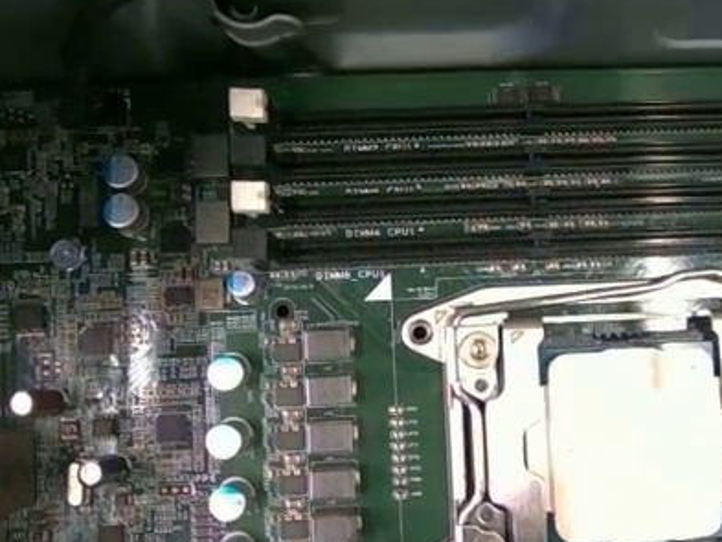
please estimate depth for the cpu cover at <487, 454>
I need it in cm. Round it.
16 cm
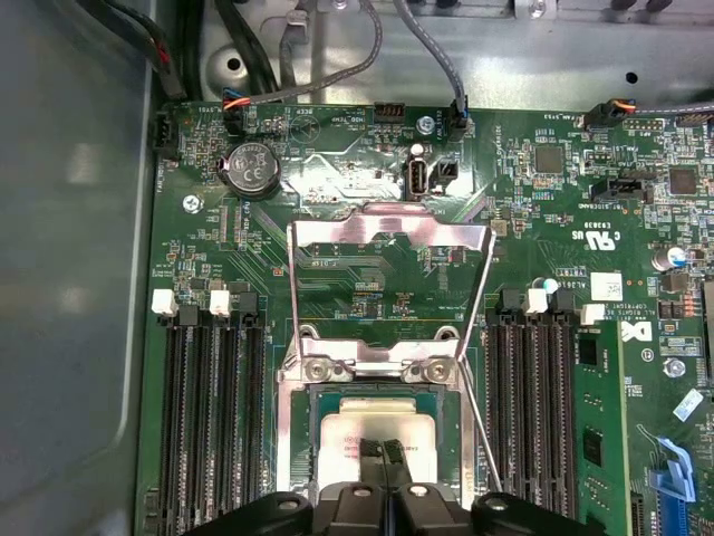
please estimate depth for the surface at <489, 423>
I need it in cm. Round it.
17 cm
